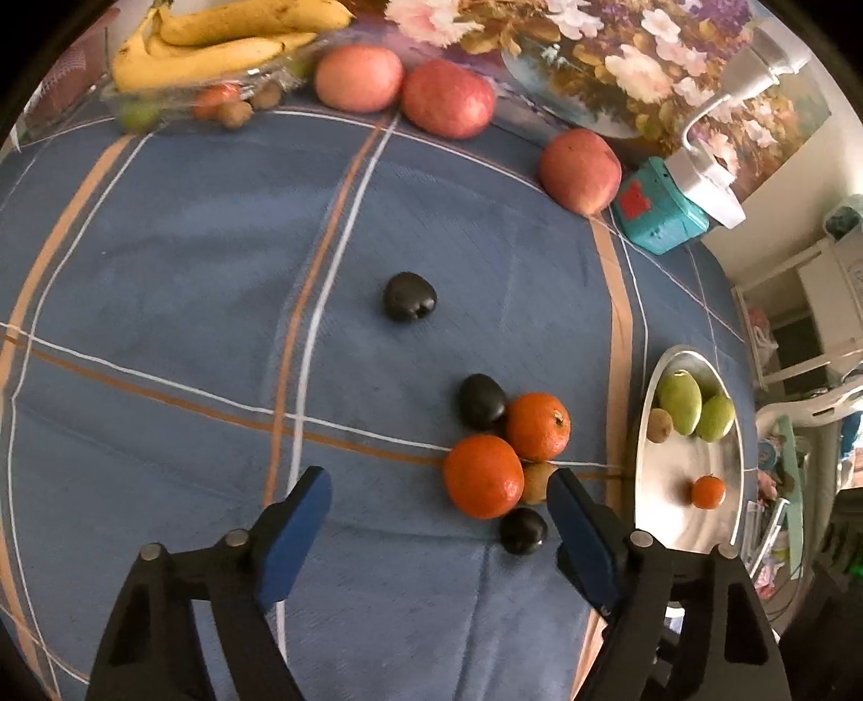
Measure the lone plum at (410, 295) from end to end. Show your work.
Physical size ≈ 2.6 cm
Endpoints: (383, 304), (433, 288)
Size in the image = √((433 - 383)² + (304 - 288)²) = 52 px
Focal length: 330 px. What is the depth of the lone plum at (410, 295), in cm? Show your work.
Distance = focal length × physical size / size in the image = 330 × 2.6 / 52 = 16.5 cm
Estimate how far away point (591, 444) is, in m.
0.190
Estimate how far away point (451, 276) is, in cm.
18.0
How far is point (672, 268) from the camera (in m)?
0.302
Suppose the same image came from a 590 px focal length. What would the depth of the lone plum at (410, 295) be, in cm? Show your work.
Distance = focal length × physical size / size in the image = 590 × 2.6 / 52 = 29.5 cm
